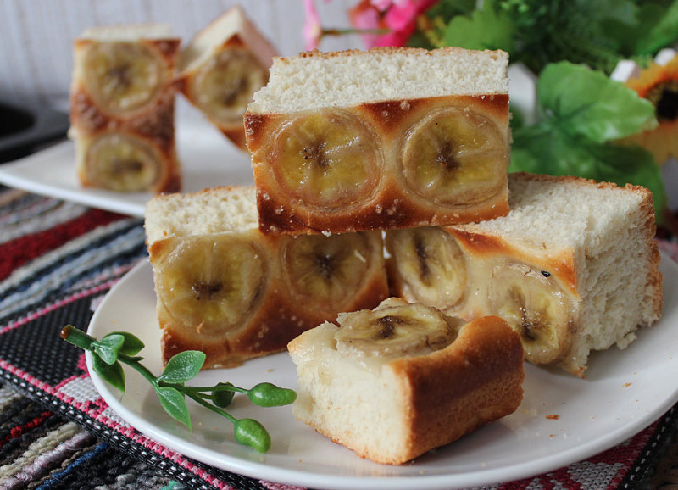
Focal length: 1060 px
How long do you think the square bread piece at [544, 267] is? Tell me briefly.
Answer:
Somewhere around 71 millimeters.
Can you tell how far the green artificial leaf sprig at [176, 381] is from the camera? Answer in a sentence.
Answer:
The camera is 254 millimeters from the green artificial leaf sprig at [176, 381].
